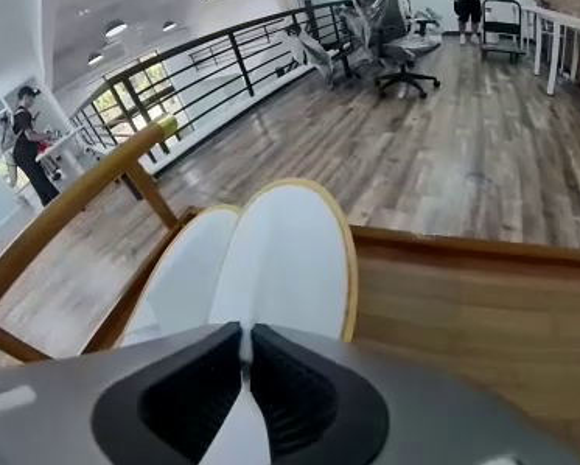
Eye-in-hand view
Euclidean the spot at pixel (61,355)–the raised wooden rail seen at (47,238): 1.47 metres.
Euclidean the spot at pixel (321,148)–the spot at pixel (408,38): 1.54 metres.
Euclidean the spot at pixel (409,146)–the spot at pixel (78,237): 2.84 metres.
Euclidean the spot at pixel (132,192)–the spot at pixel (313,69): 3.35 metres.
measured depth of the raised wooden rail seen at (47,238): 0.15 metres.
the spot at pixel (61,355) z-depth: 0.89 metres.
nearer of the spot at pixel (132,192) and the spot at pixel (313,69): The spot at pixel (132,192).
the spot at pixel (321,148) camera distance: 1.65 metres.
